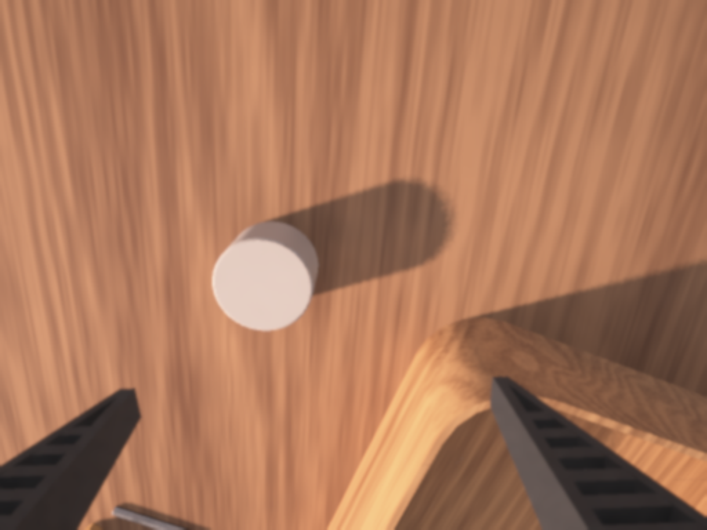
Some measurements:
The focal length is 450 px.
- Find the distance between the spot at (158, 129) and the camera.
- 194 millimetres
- What distance separates the spot at (194, 302) from the camera?
- 222 millimetres
- What's the range from the camera to the spot at (290, 293)?
- 190 millimetres
- Less than 500 millimetres from the camera: is that where the cylinder @ (267, 276) is? Write 1 for yes and 0 for no.
- 1
- Depth estimate for the spot at (557, 289), please.
- 217 millimetres
- Guess how far the spot at (511, 511) is from the lens.
- 262 millimetres
- Distance of the spot at (202, 192) from the lens?
- 203 millimetres
- For this image, determine the depth of the spot at (519, 77).
- 186 millimetres
